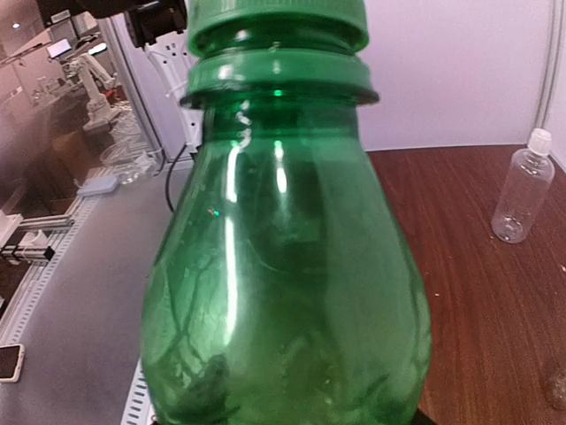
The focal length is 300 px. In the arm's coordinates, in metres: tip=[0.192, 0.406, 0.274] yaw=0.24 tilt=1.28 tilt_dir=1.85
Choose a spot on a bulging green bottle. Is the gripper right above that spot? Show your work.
Bulging green bottle: pixel (286, 312)
Spot straight below the gripper: (292, 371)
Error right in the picture ≈ 0.007 m
Error up in the picture ≈ -0.010 m (measured in the arm's xy plane; from this camera angle, the point appears above the landing spot)
Picture right, in the arm's axes = (cos(yaw), sin(yaw)) = (cos(0.24), sin(0.24)) = (0.971, 0.238)
Picture up, in the arm's axes = (-sin(yaw), cos(yaw)) = (-0.238, 0.971)
Move = error right × picture right + error up × picture up = 0.007 × (0.971, 0.238) + (-0.010) × (-0.238, 0.971) = (0.009, -0.008) m
Target = tip + move = (0.192, 0.406) + (0.009, -0.008) = (0.201, 0.398) m
Distance to move = √(0.009² + (-0.008)²) = 0.012 m
Lined up (within 0.02 m)? 0.012 < 0.02, so yes
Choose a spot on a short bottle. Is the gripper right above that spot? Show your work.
Short bottle: pixel (529, 179)
Spot straight below the gripper: (292, 371)
Error right in the picture ≈ 0.311 m
Error up in the picture ≈ 0.231 m
Picture right, in the arm's axes = (cos(yaw), sin(yaw)) = (cos(0.24), sin(0.24)) = (0.971, 0.238)
Picture up, in the arm's axes = (-sin(yaw), cos(yaw)) = (-0.238, 0.971)
Move = error right × picture right + error up × picture up = 0.311 × (0.971, 0.238) + 0.231 × (-0.238, 0.971) = (0.247, 0.298) m
Target = tip + move = (0.192, 0.406) + (0.247, 0.298) = (0.439, 0.704) m
Distance to move = √(0.247² + 0.298²) = 0.387 m
Lined up (within 0.02 m)? 0.387 ≥ 0.02, so no
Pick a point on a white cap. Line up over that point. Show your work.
White cap: pixel (541, 139)
Spot straight below the gripper: (292, 371)
Error right in the picture ≈ 0.324 m
Error up in the picture ≈ 0.243 m
Picture right, in the arm's axes = (cos(yaw), sin(yaw)) = (cos(0.24), sin(0.24)) = (0.971, 0.238)
Picture up, in the arm's axes = (-sin(yaw), cos(yaw)) = (-0.238, 0.971)
Move = error right × picture right + error up × picture up = 0.324 × (0.971, 0.238) + 0.243 × (-0.238, 0.971) = (0.257, 0.313) m
Target = tip + move = (0.192, 0.406) + (0.257, 0.313) = (0.449, 0.719) m
Distance to move = √(0.257² + 0.313²) = 0.405 m
Lined up before the move (within 0.02 m)? 0.405 ≥ 0.02, so no
